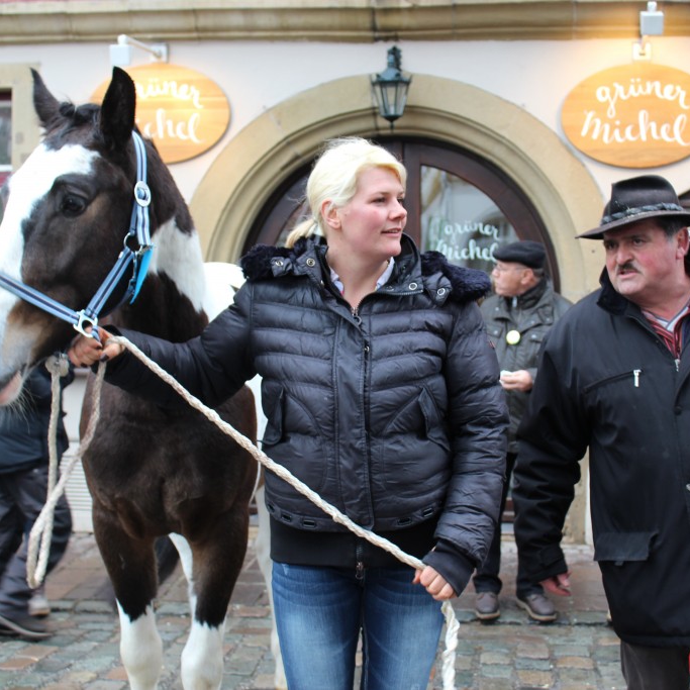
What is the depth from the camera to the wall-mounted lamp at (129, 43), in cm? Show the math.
Opposite edges: (109, 48), (168, 60)
Actual span across the view ≈ 41.1 cm
Apparent span = sqrt((168 - 109)^2 + (60 - 48)^2) = 60 px
Focal length ≈ 940 px
Distance from the camera = focal length * actual span / apparent span = 940 * 41.1 / 60 = 643.9 cm
